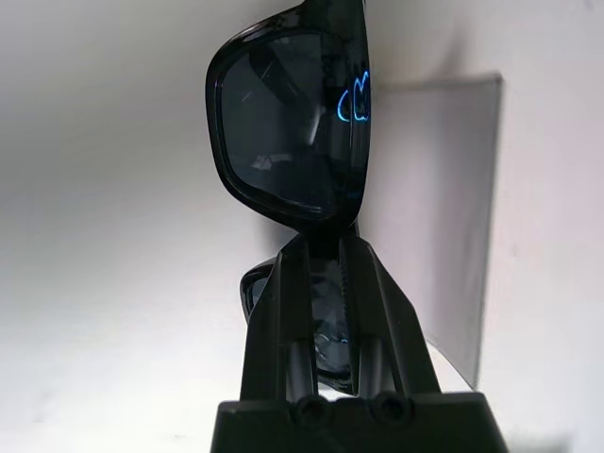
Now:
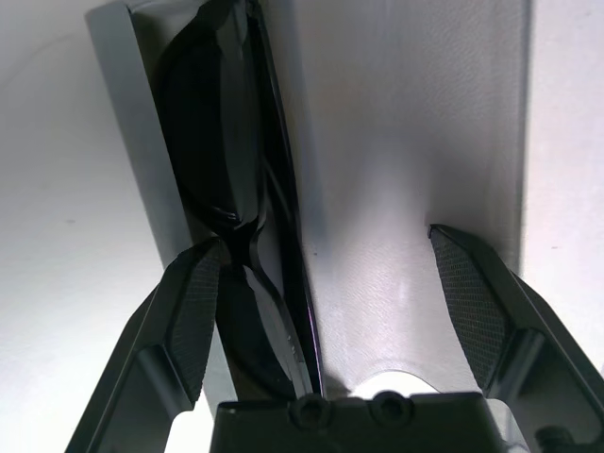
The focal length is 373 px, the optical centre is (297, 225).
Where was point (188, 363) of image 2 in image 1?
on the gripper
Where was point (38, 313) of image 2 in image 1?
[162, 296]
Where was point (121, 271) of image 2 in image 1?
[222, 273]
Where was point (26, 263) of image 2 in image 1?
[163, 259]
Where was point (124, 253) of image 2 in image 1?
[226, 261]
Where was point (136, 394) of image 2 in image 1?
on the gripper
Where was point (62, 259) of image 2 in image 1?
[185, 259]
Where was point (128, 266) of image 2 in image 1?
[227, 271]
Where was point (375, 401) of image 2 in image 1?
on the gripper
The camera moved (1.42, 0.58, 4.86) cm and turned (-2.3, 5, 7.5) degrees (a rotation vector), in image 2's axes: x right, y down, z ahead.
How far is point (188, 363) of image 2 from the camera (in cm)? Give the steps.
In image 1: it moves with the camera, so can't triangulate
Estimated depth: about 9.0 cm
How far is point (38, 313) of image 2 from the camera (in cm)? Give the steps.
In image 1: (162, 296)
Lens distortion: small
Corrected for the turn = (162, 296) rotated by (2.3, -5, -7.5) degrees = (135, 302)
Disparity in x = 135 - 38 = 97 px
Pixels from centre = 135 - 297 = -162 px
Depth = (focal length * move right - pixels from centre * move ahead) / disparity = (373 * 1.42 - (-162) * 4.86) / 97 = (529.66 - (-787.32)) / 97 = 1316.98 / 97 = 13.6 cm
